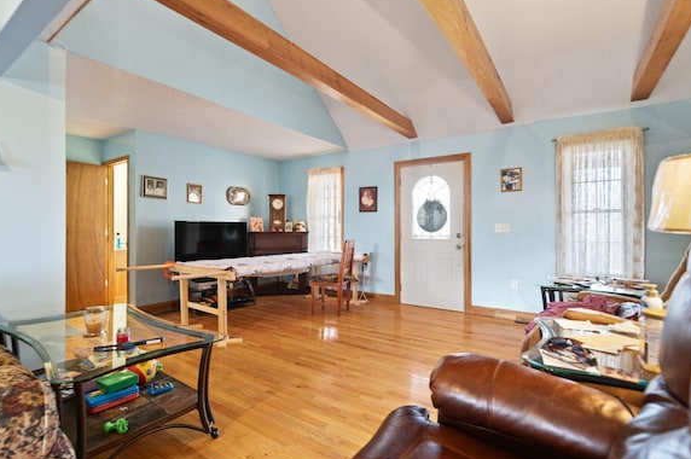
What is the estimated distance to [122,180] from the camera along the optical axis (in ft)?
18.0

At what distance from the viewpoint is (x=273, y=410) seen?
1935 millimetres

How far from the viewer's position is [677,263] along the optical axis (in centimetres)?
328

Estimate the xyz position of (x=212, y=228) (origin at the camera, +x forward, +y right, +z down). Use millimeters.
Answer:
(4603, -1947, -9)

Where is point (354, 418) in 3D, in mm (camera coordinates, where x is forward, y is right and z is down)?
(1853, 52, 1100)

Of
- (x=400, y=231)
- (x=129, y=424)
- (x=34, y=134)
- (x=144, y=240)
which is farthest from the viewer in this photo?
(x=400, y=231)

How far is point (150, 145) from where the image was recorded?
13.8 feet

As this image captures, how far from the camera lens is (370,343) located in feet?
10.1

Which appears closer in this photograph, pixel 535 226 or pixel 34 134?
pixel 34 134

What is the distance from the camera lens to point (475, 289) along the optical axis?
14.0ft

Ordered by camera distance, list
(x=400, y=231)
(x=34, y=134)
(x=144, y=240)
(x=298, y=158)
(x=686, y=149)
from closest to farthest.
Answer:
1. (x=34, y=134)
2. (x=686, y=149)
3. (x=144, y=240)
4. (x=400, y=231)
5. (x=298, y=158)

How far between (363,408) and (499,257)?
2.95 m

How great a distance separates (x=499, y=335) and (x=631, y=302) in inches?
54.8

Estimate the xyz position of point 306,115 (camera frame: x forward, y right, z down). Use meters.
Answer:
(4.58, -0.57, -1.65)

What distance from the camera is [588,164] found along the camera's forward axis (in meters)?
3.57

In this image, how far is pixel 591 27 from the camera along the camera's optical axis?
2.90m

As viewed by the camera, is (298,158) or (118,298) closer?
(118,298)

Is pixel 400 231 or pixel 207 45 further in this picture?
pixel 400 231

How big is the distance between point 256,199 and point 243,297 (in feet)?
5.96

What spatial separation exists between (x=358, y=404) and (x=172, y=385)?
114 centimetres

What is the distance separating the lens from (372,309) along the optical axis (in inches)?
175

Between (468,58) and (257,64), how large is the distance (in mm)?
2460

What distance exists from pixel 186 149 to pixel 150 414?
394 centimetres
